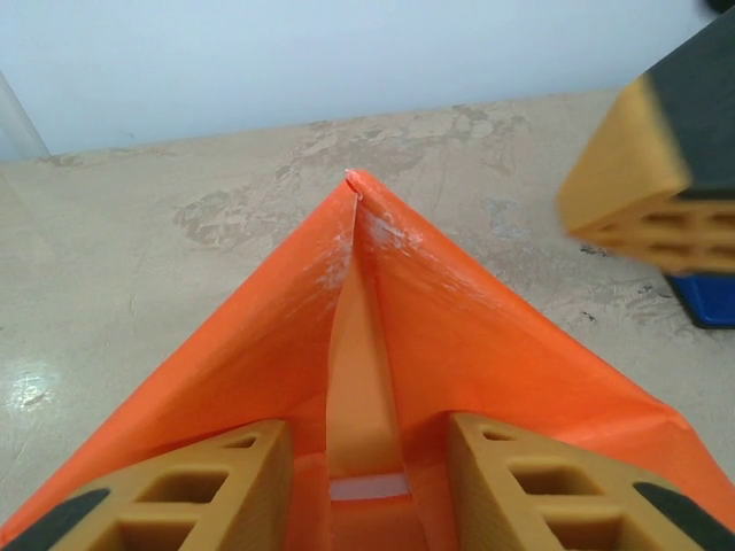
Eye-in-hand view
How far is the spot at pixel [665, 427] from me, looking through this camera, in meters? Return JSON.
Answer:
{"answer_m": 0.093}
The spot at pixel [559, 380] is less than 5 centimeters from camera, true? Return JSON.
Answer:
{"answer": false}
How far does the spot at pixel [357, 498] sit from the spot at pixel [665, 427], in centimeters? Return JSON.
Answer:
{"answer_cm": 6.6}
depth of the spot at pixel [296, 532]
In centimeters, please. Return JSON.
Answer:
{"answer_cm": 9.2}
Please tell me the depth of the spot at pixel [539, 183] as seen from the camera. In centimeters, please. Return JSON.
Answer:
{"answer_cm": 42.1}
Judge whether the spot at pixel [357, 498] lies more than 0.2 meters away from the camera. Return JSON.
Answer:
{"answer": false}
